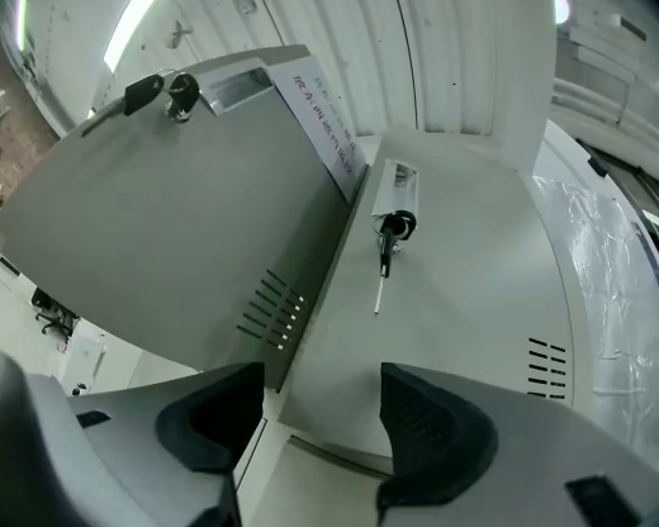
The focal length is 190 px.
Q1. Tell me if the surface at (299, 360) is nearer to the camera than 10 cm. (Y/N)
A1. N

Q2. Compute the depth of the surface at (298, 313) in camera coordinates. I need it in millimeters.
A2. around 203 mm

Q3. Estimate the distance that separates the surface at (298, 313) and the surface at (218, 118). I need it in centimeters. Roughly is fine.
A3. around 20 cm

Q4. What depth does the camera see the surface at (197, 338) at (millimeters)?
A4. around 112 mm

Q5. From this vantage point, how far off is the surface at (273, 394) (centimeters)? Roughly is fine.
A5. around 17 cm

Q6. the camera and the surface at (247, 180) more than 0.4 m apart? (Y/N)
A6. N

